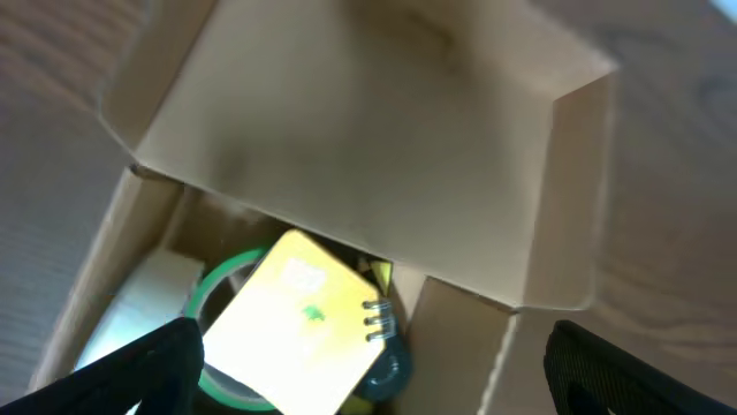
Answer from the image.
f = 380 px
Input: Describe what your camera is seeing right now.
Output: An open cardboard box on a dark wood-grain surface holds a small spiral-bound notebook, a green ring-shaped item and a few other things, with two dark gripper fingers at the bottom edge of the view.
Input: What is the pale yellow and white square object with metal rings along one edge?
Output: A small spiral notebook
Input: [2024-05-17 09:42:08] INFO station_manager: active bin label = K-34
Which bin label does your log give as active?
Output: The active bin label is K-34.
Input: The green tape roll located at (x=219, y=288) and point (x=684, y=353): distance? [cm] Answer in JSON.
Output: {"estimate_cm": 46.7}
